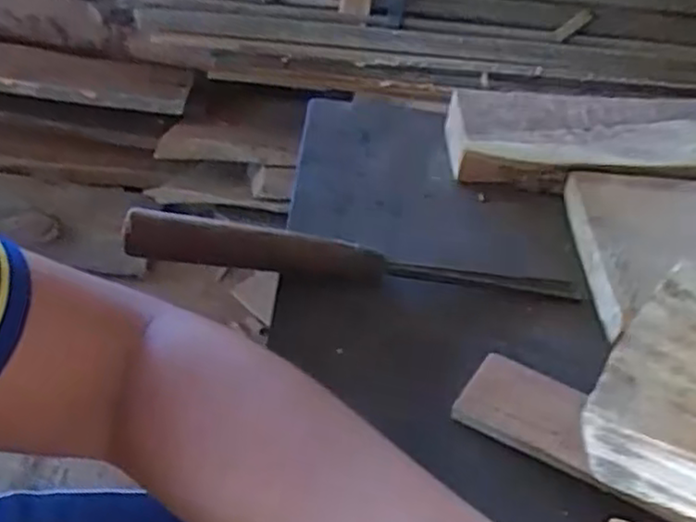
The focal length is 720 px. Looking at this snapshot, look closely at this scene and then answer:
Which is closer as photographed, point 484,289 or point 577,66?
point 484,289

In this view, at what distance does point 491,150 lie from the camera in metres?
0.527

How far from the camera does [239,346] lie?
365 mm

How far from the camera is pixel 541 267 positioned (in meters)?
0.499

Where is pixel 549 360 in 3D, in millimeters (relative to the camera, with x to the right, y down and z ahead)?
(125, 62, 452)

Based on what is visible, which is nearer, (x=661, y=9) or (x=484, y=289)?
(x=484, y=289)

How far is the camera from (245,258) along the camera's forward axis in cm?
46.1

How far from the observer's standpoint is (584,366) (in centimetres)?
44.9

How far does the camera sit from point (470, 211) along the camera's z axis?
535 mm

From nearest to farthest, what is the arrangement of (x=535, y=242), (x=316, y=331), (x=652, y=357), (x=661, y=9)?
(x=652, y=357)
(x=316, y=331)
(x=535, y=242)
(x=661, y=9)

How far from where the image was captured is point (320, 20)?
1.243 metres

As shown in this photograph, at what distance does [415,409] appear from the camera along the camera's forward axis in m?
0.418

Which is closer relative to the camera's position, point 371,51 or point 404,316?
point 404,316

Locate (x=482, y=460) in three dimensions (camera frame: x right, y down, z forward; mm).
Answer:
(74, 110, 400)

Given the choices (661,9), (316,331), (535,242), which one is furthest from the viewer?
(661,9)

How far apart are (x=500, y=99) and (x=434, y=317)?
206 mm

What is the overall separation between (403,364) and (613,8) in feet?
3.418

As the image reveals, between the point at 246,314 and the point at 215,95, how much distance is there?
41.63 inches

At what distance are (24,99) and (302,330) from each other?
1040 millimetres

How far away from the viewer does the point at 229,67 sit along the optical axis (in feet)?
4.295

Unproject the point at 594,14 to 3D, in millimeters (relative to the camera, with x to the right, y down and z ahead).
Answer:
(428, -428, 1257)

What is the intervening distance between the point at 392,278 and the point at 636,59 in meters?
1.016

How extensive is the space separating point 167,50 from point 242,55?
0.209 metres
